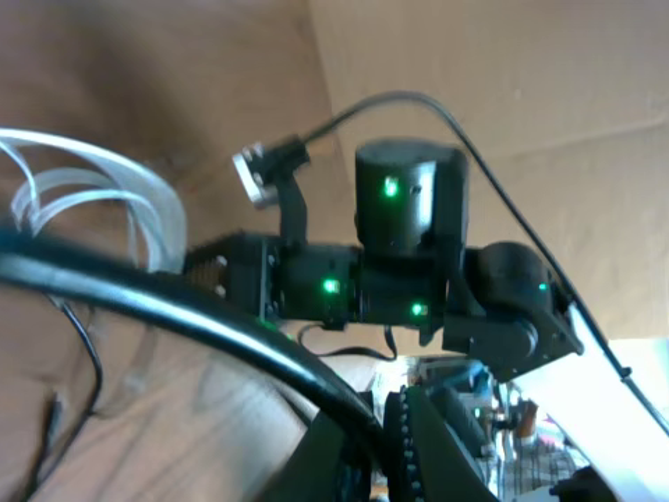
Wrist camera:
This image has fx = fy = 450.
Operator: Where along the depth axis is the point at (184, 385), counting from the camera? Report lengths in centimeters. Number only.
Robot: 48.7
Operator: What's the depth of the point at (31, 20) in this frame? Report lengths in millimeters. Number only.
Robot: 394
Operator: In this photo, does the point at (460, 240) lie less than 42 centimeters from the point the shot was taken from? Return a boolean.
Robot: true
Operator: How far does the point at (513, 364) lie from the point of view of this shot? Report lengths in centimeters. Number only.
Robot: 26.6
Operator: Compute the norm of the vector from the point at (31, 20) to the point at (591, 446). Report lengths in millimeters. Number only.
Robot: 546
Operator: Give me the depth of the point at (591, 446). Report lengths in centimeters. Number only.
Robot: 30.0
